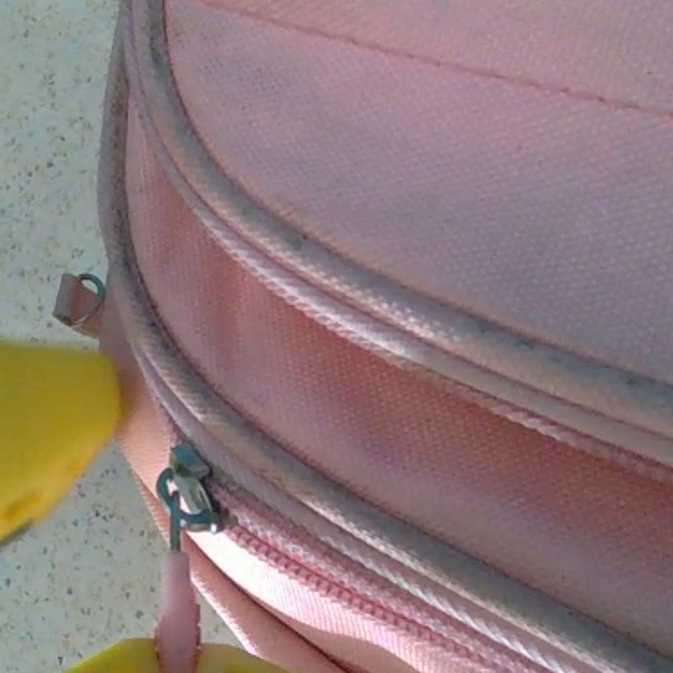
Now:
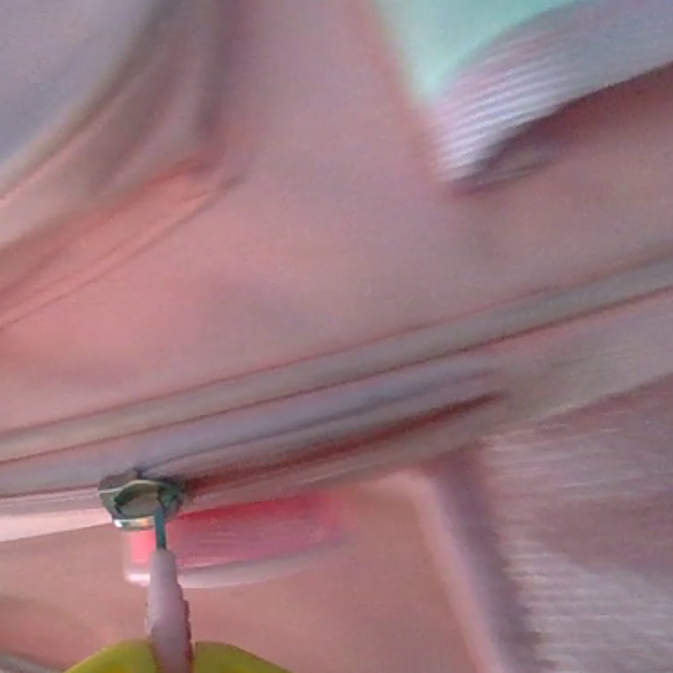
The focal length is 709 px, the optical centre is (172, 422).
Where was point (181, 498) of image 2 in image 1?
moved
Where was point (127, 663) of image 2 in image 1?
on the gripper
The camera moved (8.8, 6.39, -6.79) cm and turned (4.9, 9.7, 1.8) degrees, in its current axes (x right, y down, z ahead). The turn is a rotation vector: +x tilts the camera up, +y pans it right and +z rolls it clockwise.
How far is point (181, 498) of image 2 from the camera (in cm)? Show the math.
Same point in image 1: it moved, so can't triangulate
Depth ~ 11.4 cm
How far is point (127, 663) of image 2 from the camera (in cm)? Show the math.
Same point in image 1: it moves with the camera, so can't triangulate
Depth ~ 8.3 cm
